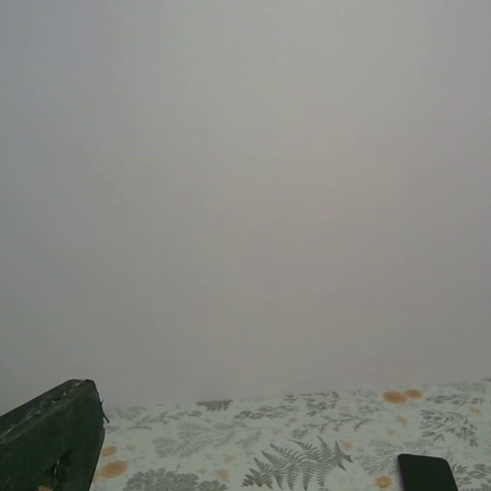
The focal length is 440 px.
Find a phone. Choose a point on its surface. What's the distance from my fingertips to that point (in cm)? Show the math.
Where the fingertips would meet: pixel (310, 404), depth ~ 9.5 cm
Phone: pixel (425, 471), depth ~ 58.6 cm
Ahead = object depth - fingertip depth = 58.6 - 9.5 = 49.1 cm
Right of the fingertips ~ 16.3 cm
Down from the fingertips ~ 26.8 cm
Total distance = sqrt(ahead**2 + right**2 + down**2) = sqrt(49.1**2 + 16.3**2 + 26.8**2) = 58.3 cm
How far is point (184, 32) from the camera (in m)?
0.587
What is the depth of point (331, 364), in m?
0.767
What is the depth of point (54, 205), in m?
0.605
